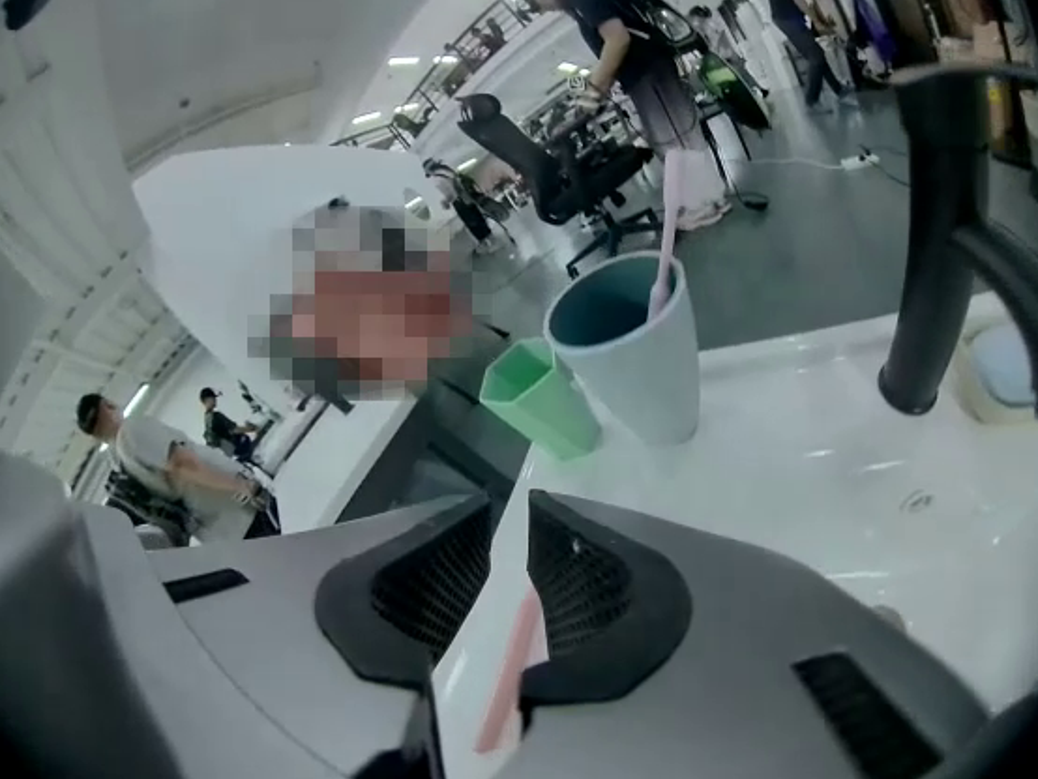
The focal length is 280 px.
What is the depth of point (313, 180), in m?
2.75
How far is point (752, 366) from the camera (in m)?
0.18
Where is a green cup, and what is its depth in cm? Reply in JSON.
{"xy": [534, 394], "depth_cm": 18.6}
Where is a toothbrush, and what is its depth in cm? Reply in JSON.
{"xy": [671, 188], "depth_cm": 10.6}
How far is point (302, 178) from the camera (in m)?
2.65
